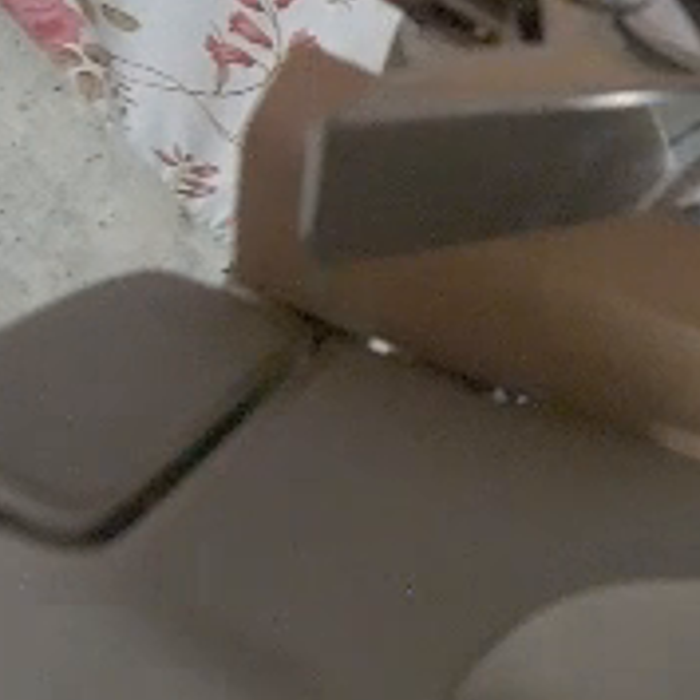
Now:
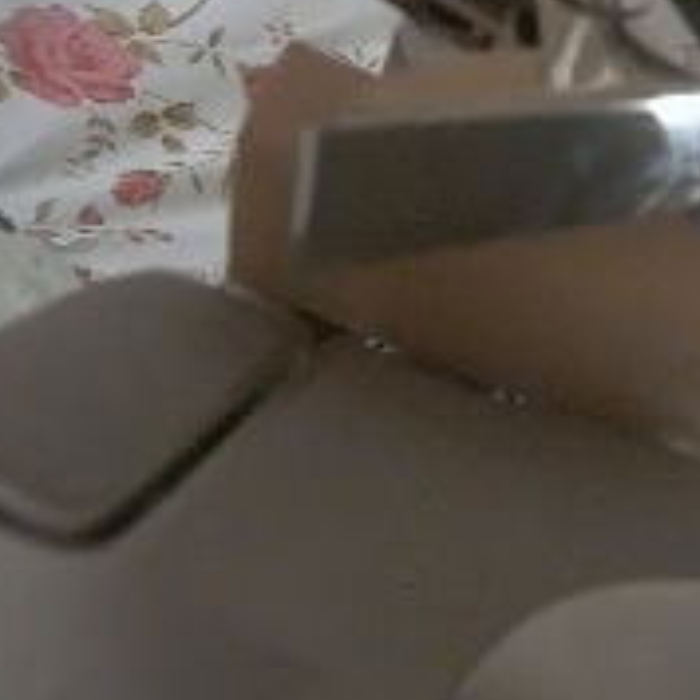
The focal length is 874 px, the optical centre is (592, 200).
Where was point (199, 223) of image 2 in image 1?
hidden
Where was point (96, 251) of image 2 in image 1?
hidden
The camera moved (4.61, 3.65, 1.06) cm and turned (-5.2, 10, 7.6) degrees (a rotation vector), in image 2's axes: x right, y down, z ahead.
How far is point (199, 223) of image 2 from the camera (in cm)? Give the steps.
Match in image 1: hidden, so can't triangulate
Estimated depth ≈ 61.4 cm
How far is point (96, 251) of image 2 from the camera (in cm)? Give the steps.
Match in image 1: hidden, so can't triangulate
Estimated depth ≈ 63.1 cm
